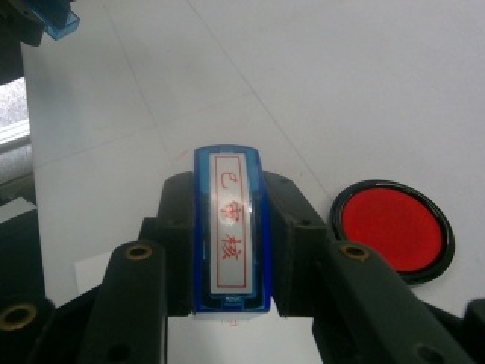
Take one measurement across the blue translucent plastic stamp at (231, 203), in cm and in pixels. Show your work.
Actual span: about 4.7 cm
Endpoints: (231, 146), (231, 311)
Span in pixels = 311 - 146 = 165 px
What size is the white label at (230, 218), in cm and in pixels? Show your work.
Actual span: about 3.9 cm
Endpoints: (229, 153), (232, 293)
Span in pixels = sqrt((232 - 229)^2 + (293 - 153)^2) = 140 px
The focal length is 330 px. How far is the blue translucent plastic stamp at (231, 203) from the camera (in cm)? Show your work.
Distance = focal length * actual span / span in pixels = 330 * 4.7 / 165 = 9.4 cm
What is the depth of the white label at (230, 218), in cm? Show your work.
Distance = focal length * actual span / span in pixels = 330 * 3.9 / 140 = 9.2 cm
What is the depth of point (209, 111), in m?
0.285
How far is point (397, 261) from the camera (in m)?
0.186
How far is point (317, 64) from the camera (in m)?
0.303
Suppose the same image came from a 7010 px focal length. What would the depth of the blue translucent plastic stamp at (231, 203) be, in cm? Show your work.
Distance = focal length * actual span / span in pixels = 7010 * 4.7 / 165 = 199.7 cm
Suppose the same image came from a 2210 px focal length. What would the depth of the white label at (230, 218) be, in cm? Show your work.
Distance = focal length * actual span / span in pixels = 2210 * 3.9 / 140 = 61.6 cm
